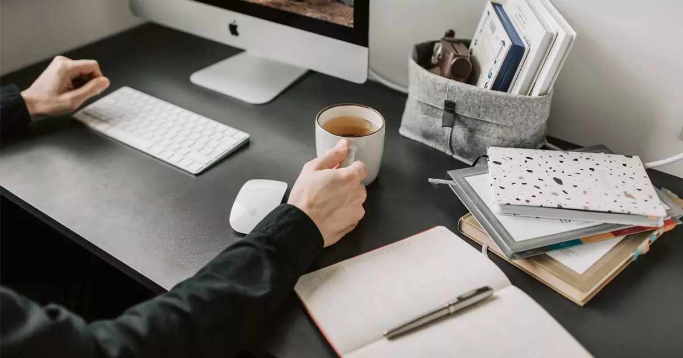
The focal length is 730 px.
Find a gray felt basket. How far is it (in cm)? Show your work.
Pixel: (468, 113)
Opposite edges: (408, 98), (545, 133)
Size in pixels = √((545 - 408)² + (133 - 98)²) = 141 px
True size ≈ 17.9 cm
Depth = focal length × true size / size in pixels = 730 × 17.9 / 141 = 92.7 cm
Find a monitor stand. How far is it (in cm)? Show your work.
Pixel: (249, 77)
Opposite edges: (190, 77), (300, 76)
Size in pixels = √((300 - 190)² + (77 - 76)²) = 110 px
True size ≈ 17.9 cm
Depth = focal length × true size / size in pixels = 730 × 17.9 / 110 = 118.8 cm
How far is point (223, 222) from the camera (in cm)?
87.1
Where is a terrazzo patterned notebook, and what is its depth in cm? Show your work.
Pixel: (574, 186)
Opposite edges: (490, 174), (661, 203)
Size in pixels = √((661 - 490)² + (203 - 174)²) = 173 px
True size ≈ 19.8 cm
Depth = focal length × true size / size in pixels = 730 × 19.8 / 173 = 83.5 cm
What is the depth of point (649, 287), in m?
0.789
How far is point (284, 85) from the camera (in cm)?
115.1
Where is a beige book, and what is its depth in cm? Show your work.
Pixel: (564, 273)
Opposite edges: (460, 230), (644, 252)
Size in pixels = √((644 - 460)² + (252 - 230)²) = 185 px
True size ≈ 19.9 cm
Depth = focal length × true size / size in pixels = 730 × 19.9 / 185 = 78.5 cm
